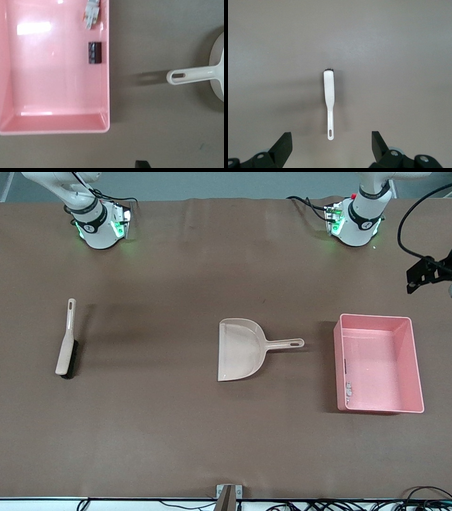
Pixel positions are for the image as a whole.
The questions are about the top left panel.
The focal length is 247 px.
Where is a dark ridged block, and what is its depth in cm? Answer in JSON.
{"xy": [94, 52], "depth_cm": 56.5}
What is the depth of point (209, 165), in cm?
63.1
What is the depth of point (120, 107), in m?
0.610
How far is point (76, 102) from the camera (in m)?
0.608
